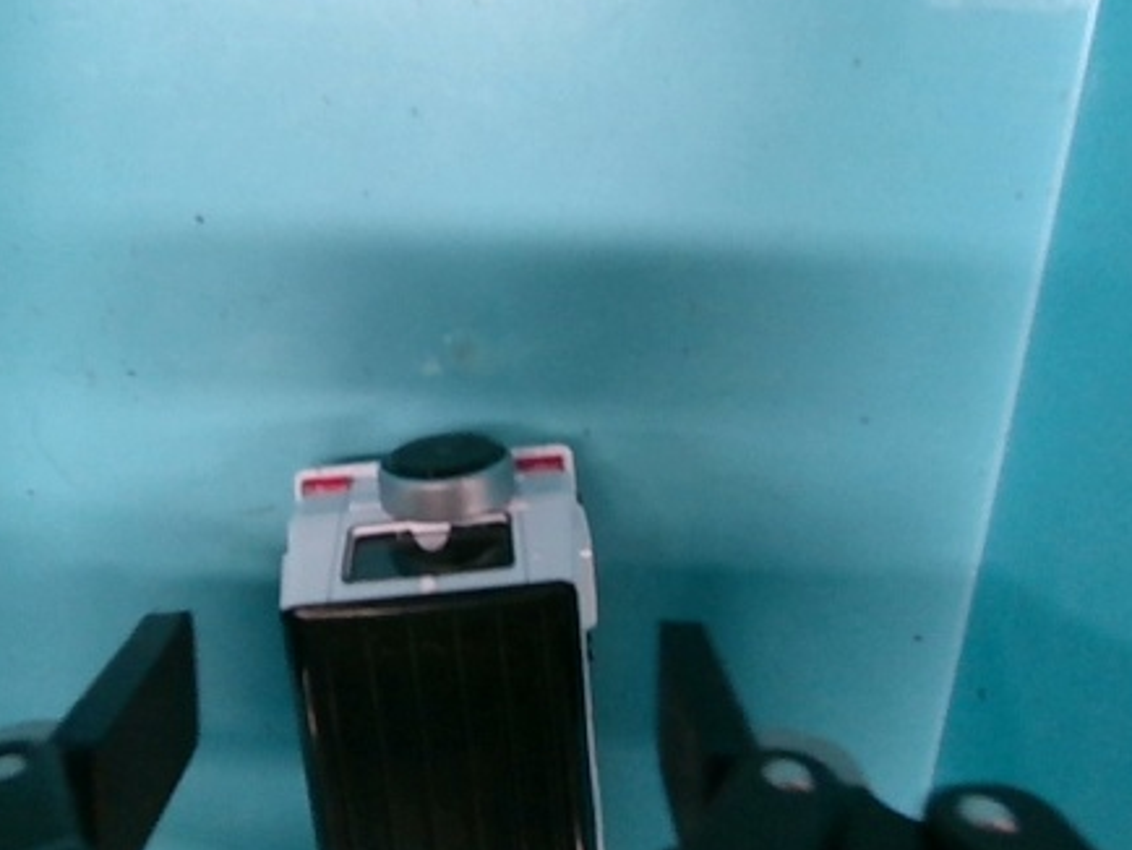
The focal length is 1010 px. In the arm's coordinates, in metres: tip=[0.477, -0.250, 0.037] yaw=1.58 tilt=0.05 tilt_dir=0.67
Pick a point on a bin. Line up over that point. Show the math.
Bin: pixel (757, 84)
Spot straight below the gripper: (432, 663)
Gap right in the picture: about 0.061 m
Gap up in the picture: about 0.093 m
Picture right, in the arm's axes = (cos(yaw), sin(yaw)) = (cos(1.58), sin(1.58)) = (-0.009, 1.000)
Picture up, in the arm's axes = (-sin(yaw), cos(yaw)) = (-1.000, -0.009)
Move = gap right * picture right + gap up * picture up = 0.061 * (-0.009, 1.000) + 0.093 * (-1.000, -0.009) = (-0.094, 0.060) m
New position = tip + move = (0.477, -0.250) + (-0.094, 0.060) = (0.383, -0.190) m
Distance to move = sqrt((-0.094)^2 + 0.060^2) = 0.112 m
Lined up before the move (within 0.02 m)? 0.112 >= 0.02, so no
